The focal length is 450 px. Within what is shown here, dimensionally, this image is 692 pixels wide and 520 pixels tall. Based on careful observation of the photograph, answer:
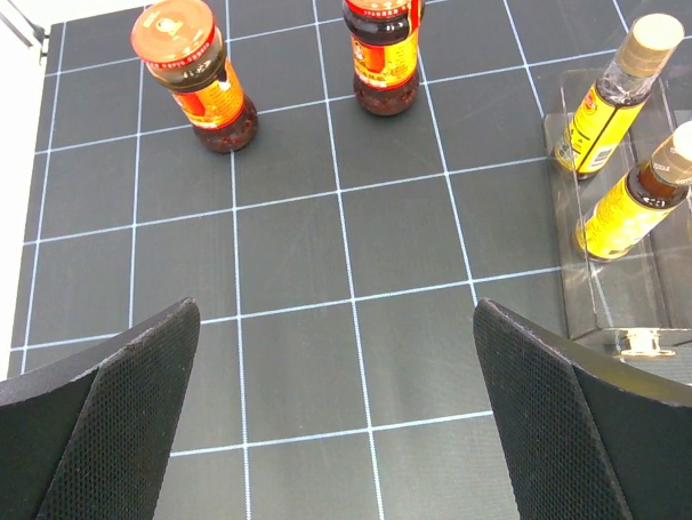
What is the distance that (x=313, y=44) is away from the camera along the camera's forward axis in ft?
1.621

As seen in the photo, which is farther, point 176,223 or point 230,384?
point 176,223

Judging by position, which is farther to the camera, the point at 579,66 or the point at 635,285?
the point at 579,66

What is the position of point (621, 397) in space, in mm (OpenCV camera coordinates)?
(46, 23, 75)

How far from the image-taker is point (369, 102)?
0.434m

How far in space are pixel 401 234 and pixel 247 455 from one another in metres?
0.229

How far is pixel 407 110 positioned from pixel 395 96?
0.034 metres

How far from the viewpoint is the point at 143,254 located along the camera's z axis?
433 millimetres

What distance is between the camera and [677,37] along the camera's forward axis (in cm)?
26.8

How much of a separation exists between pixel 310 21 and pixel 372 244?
282 millimetres

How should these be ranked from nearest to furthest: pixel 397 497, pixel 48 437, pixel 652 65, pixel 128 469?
pixel 48 437 < pixel 128 469 < pixel 652 65 < pixel 397 497

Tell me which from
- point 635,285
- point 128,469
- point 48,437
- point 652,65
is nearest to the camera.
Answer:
point 48,437

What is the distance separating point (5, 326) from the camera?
0.425 meters

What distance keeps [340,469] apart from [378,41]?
13.43 inches

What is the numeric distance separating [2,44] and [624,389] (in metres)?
0.692

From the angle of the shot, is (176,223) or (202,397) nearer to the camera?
(202,397)

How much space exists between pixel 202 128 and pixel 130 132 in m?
0.119

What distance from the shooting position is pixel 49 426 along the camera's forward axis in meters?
0.073

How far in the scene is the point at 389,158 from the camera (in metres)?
0.437

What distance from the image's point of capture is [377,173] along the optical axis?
434 mm

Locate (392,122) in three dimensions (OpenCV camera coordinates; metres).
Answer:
(0.046, -0.138, 0.450)

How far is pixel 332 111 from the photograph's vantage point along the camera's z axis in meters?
0.462

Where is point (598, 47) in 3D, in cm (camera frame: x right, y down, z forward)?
(25.9, -21.8, 45.3)
